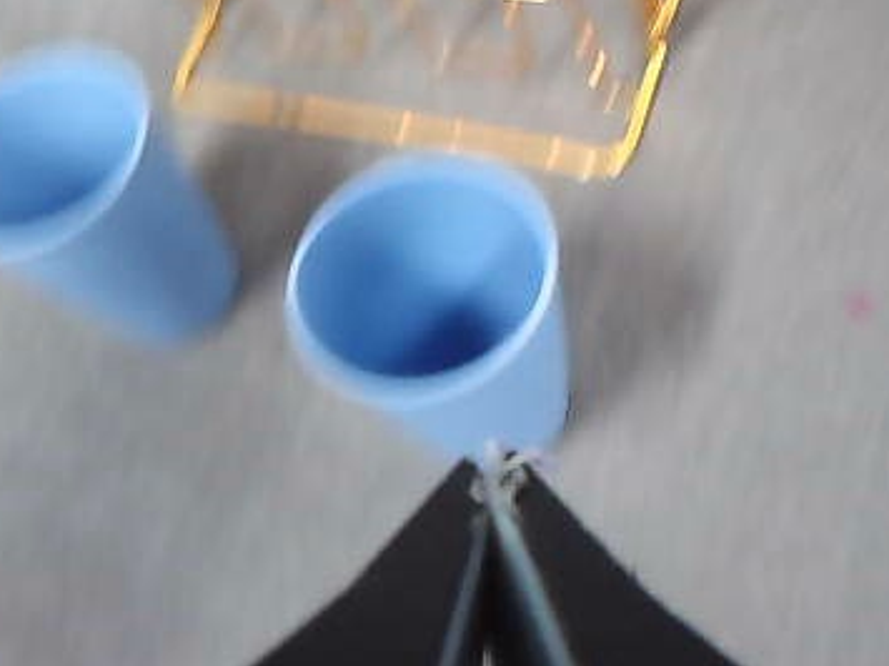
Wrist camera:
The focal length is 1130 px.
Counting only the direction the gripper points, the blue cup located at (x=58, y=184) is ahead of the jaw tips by 32.1 cm.
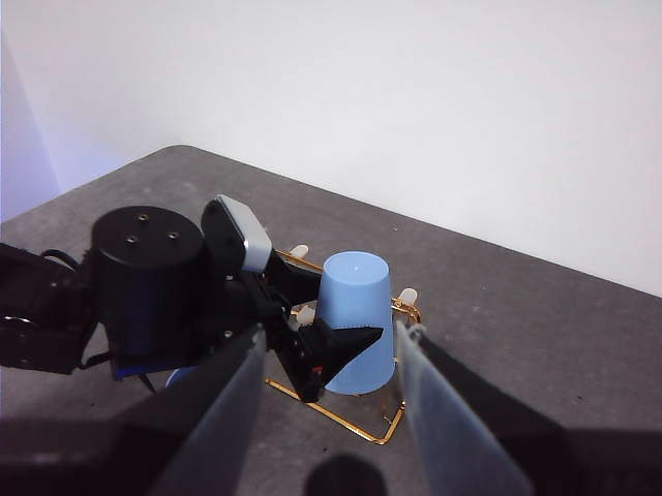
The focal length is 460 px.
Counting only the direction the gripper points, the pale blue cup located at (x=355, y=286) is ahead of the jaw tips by 19.9 cm.
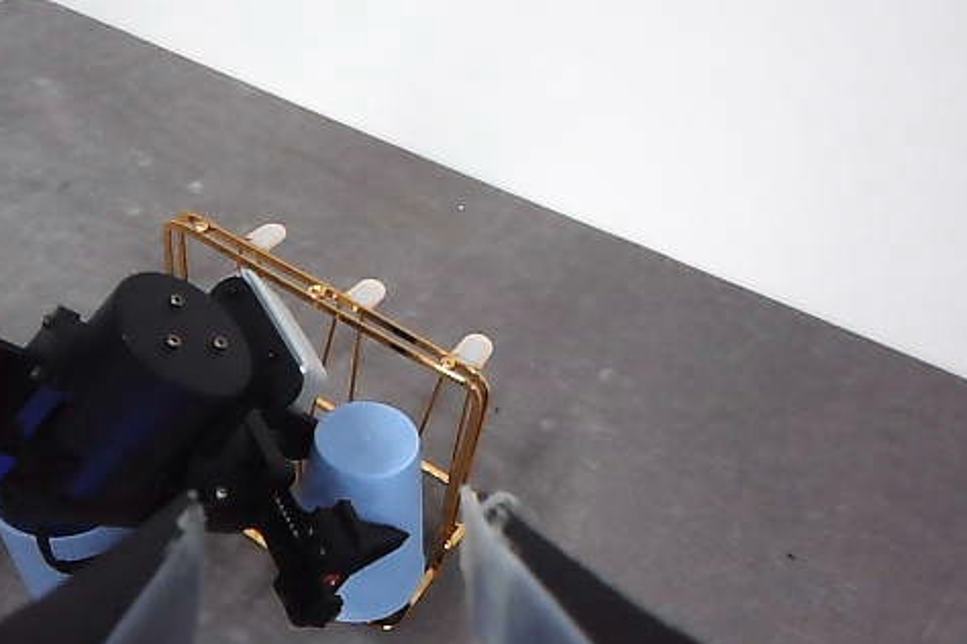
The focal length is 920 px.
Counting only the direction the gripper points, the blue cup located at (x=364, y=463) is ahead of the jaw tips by 29.5 cm.
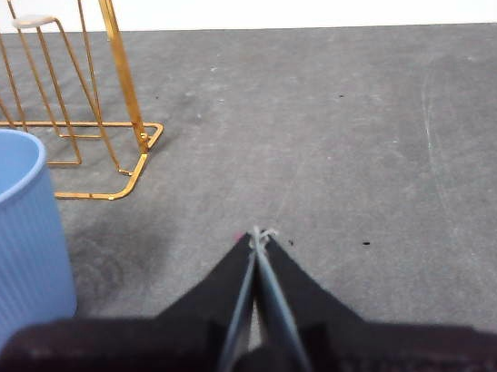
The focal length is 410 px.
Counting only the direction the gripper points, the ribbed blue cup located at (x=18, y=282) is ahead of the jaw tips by 5.1 cm.
